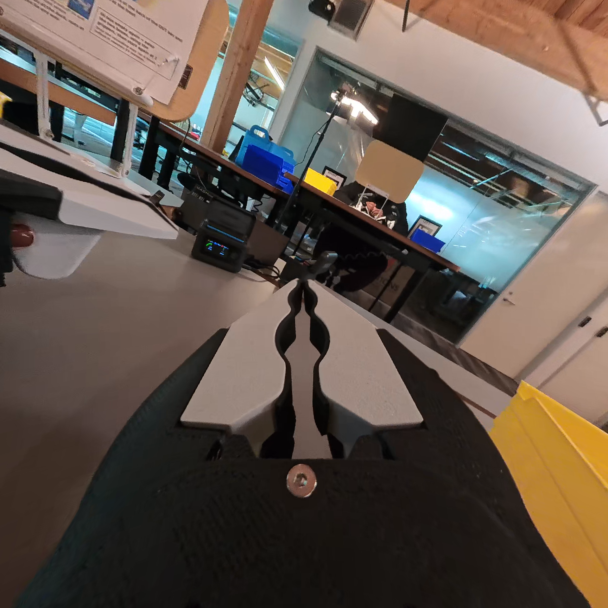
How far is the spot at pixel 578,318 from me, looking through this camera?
330.5 cm from the camera.
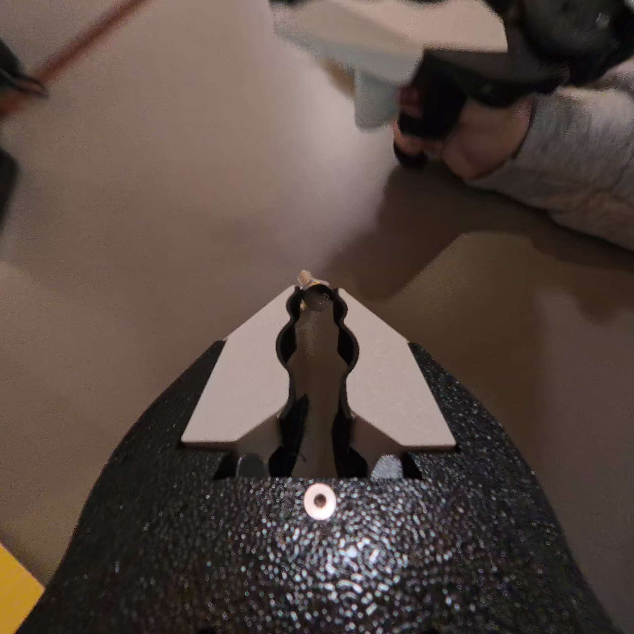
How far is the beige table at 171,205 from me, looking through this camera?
21.8 cm from the camera.
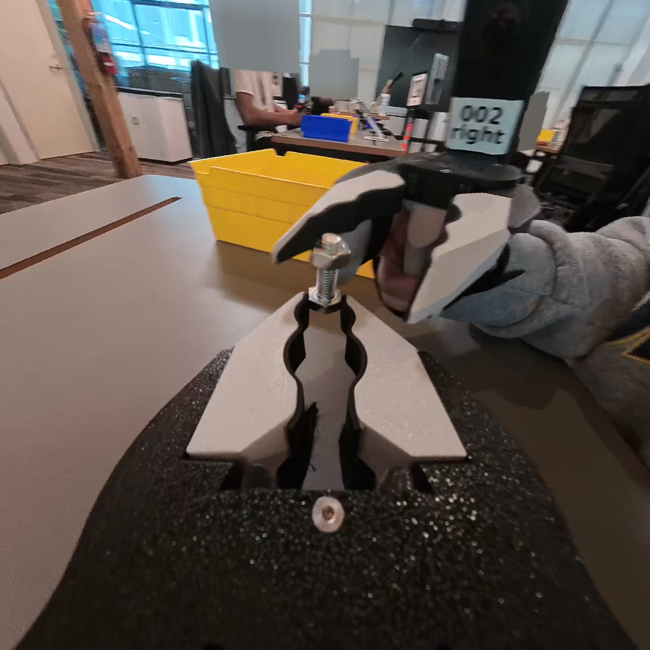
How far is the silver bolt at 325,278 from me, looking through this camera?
12.7 cm from the camera.
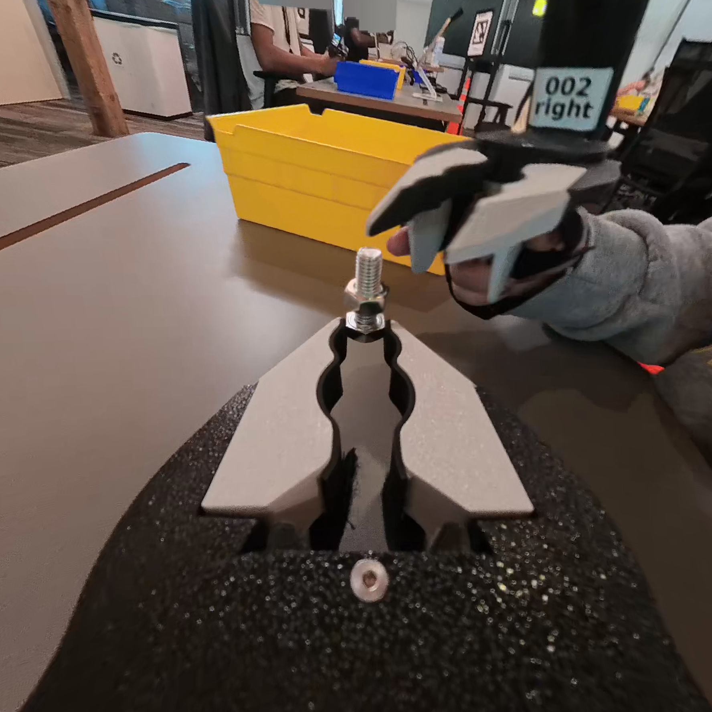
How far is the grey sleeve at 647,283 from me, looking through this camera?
24.1 cm from the camera.
